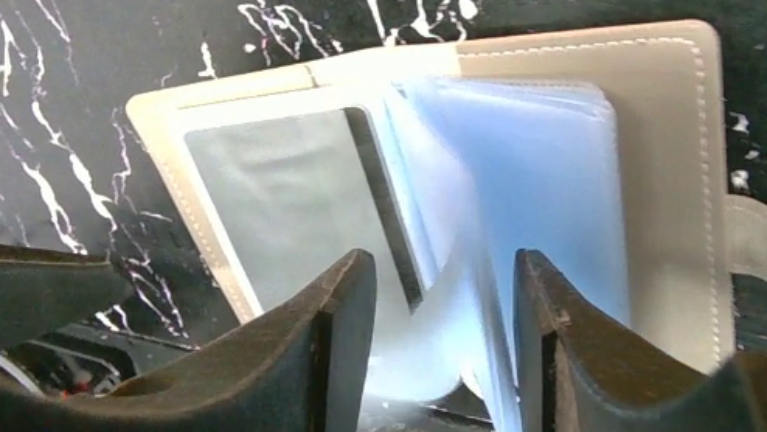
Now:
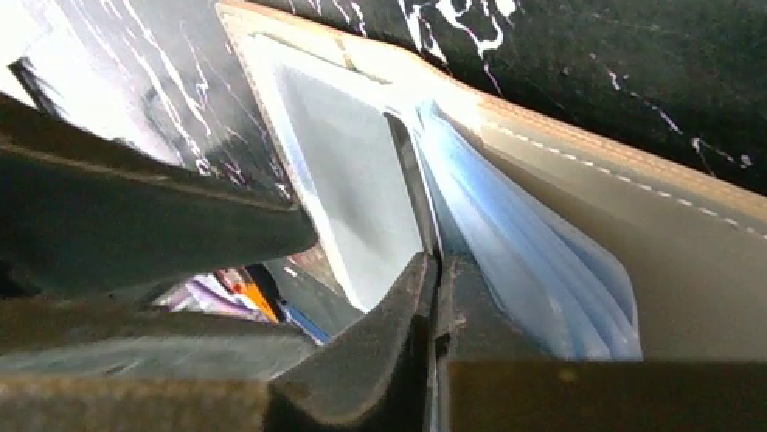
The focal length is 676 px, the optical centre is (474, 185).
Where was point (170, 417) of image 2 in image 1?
on the gripper
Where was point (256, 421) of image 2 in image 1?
on the gripper
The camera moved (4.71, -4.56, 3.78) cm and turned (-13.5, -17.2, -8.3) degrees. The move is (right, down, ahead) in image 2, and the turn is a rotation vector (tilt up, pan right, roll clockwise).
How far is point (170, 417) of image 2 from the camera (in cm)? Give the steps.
Match in image 1: it moves with the camera, so can't triangulate
Depth ≈ 3.2 cm
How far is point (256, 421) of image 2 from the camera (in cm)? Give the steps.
Match in image 1: it moves with the camera, so can't triangulate
Depth ≈ 3.3 cm
